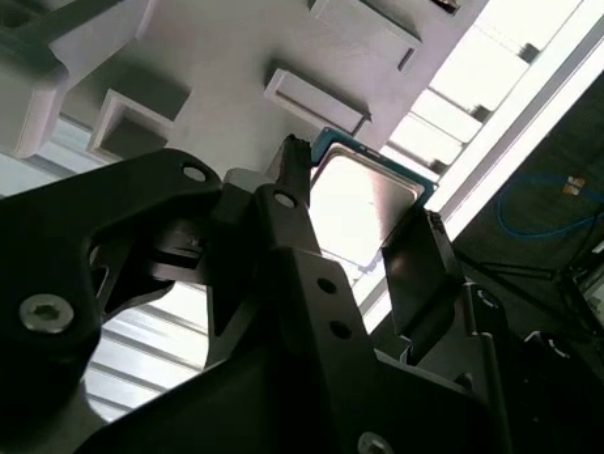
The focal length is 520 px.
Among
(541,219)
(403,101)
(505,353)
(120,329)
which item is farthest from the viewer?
(541,219)

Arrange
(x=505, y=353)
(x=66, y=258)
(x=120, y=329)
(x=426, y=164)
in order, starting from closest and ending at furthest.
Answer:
(x=66, y=258)
(x=505, y=353)
(x=426, y=164)
(x=120, y=329)

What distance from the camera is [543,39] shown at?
0.886 feet

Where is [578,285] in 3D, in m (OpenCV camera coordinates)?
(0.700, 0.149, 1.277)

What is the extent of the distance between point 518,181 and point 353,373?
4.311ft

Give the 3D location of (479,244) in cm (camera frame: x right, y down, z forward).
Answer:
(47.8, 4.6, 137.6)

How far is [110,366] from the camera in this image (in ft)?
1.37

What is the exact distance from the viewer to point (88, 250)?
0.267ft

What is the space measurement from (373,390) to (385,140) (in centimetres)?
23.8

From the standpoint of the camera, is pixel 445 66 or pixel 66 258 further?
pixel 445 66

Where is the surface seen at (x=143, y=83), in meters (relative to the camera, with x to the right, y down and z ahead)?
(-0.083, -0.075, 0.273)

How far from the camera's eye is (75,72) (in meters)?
0.19

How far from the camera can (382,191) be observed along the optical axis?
156 mm

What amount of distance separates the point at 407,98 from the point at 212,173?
193mm

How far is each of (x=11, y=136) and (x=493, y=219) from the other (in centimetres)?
131.8

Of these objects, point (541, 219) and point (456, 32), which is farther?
point (541, 219)

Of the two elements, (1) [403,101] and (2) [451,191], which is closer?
(1) [403,101]

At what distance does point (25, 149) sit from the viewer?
15.3 centimetres

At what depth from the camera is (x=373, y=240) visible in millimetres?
162

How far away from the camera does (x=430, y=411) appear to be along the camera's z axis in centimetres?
8.2

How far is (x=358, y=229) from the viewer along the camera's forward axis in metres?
0.16

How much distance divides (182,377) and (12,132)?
1.025 feet

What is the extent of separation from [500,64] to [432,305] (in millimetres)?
198
